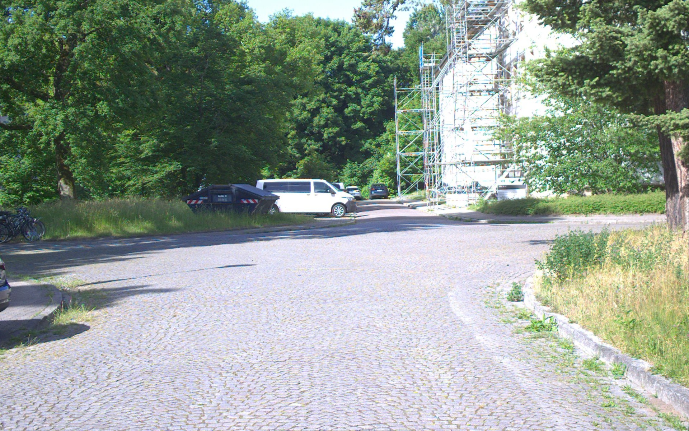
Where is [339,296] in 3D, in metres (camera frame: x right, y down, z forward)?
(-0.04, 1.20, 17.33)

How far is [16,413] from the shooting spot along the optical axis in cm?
910

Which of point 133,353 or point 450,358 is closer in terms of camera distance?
point 450,358

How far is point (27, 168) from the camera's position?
71875mm

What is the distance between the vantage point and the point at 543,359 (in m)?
11.1

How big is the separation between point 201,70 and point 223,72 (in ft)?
4.70

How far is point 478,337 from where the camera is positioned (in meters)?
12.8

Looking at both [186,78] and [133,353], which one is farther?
[186,78]

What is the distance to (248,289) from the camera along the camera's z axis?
19.1 metres

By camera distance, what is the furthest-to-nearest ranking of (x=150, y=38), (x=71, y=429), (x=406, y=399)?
(x=150, y=38)
(x=406, y=399)
(x=71, y=429)

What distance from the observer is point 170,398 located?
30.6ft

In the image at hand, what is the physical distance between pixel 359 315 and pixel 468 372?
5.10 m

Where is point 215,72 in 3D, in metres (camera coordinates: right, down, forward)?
(-7.95, -8.69, 77.30)

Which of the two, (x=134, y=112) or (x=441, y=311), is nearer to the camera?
(x=441, y=311)

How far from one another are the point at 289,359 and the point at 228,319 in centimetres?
421

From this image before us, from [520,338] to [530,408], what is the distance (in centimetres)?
435

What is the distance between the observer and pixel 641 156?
54.9 metres

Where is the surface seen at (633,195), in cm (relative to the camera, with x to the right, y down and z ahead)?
(1088, -57, 4598)

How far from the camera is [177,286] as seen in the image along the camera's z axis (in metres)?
20.4

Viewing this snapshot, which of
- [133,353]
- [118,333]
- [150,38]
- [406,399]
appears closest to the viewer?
[406,399]

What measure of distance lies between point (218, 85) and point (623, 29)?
58079 mm

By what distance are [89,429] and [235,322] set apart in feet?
21.1

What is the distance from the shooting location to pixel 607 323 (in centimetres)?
1224
